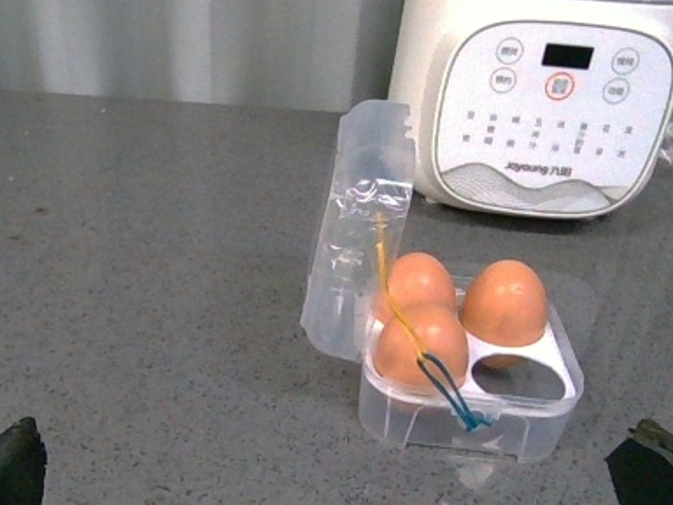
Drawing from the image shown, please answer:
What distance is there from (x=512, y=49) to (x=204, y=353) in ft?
0.938

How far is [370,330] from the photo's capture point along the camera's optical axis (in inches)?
12.71

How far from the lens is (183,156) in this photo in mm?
624

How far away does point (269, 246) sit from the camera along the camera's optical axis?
0.488 metres

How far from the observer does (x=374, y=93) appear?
0.775 meters

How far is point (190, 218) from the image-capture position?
0.515m

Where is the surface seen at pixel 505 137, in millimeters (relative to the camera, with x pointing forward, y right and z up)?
(506, 116, 79)

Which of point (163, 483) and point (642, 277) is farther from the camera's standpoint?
point (642, 277)

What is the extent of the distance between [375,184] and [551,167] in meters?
0.284

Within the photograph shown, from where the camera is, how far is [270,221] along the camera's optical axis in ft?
1.713

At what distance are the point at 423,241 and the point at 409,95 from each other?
110mm

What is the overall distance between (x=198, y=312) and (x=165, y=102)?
41.8 centimetres

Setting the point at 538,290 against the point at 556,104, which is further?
the point at 556,104

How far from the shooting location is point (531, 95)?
19.41 inches

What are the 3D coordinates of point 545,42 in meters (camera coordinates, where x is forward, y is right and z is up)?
(0.479, 0.135, 0.136)

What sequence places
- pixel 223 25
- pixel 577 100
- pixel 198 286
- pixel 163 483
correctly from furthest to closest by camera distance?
pixel 223 25
pixel 577 100
pixel 198 286
pixel 163 483

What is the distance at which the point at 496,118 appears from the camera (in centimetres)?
50.0

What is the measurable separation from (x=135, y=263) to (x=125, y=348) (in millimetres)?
92

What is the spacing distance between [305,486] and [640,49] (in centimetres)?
36.2

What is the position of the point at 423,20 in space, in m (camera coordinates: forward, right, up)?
(0.514, 0.060, 0.164)

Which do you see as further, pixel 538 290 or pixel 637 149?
pixel 637 149

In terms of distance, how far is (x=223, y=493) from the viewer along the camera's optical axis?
28.8cm

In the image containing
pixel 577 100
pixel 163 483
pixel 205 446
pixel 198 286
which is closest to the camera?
pixel 163 483
